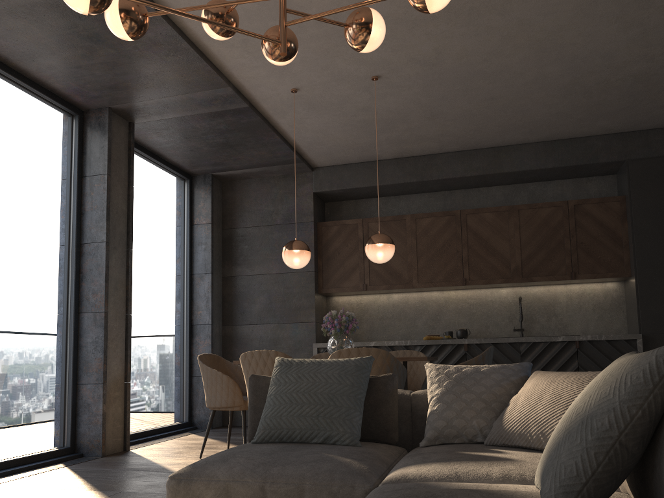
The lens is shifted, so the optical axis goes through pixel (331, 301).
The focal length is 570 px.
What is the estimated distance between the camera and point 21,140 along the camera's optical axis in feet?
14.5

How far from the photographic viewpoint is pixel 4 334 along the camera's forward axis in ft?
13.8

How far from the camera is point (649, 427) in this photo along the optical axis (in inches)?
49.6

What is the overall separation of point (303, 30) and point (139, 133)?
7.71 feet

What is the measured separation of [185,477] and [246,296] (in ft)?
15.7

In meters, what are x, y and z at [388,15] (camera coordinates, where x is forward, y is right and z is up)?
(3.85, 0.38, 1.92)

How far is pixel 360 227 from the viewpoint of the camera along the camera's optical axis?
677cm

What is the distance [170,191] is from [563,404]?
5.33 meters

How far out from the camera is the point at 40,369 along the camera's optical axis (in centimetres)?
451

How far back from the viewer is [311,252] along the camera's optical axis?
22.2 ft

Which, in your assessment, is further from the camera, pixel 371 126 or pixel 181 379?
pixel 181 379

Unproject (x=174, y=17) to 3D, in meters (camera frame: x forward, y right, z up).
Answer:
(3.83, -1.05, 1.90)

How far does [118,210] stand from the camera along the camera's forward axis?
5125 millimetres

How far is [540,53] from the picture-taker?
4.37 metres

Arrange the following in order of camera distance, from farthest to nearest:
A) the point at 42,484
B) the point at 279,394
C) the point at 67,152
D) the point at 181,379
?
1. the point at 181,379
2. the point at 67,152
3. the point at 42,484
4. the point at 279,394

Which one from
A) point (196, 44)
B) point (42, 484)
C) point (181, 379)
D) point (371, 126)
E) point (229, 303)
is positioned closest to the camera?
point (42, 484)

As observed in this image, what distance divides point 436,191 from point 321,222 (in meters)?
1.42

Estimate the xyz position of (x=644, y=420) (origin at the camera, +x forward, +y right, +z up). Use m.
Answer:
(1.25, 0.68, -0.26)

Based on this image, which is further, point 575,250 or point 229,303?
point 229,303

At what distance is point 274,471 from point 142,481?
6.34 ft

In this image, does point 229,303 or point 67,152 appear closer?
point 67,152

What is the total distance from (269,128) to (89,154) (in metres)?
1.65

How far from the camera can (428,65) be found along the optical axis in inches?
178
